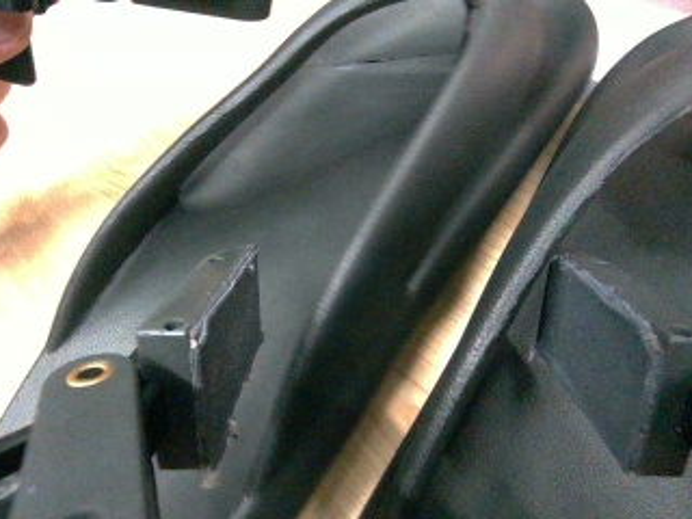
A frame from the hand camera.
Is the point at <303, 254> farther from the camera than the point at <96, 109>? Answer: nope
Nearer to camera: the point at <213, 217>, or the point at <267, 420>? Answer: the point at <267, 420>
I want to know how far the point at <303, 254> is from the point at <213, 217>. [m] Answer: 0.044 meters
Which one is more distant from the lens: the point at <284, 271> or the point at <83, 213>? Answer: the point at <83, 213>
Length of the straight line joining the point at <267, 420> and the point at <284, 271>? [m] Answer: 0.056 meters
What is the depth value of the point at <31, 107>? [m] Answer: 0.261 meters
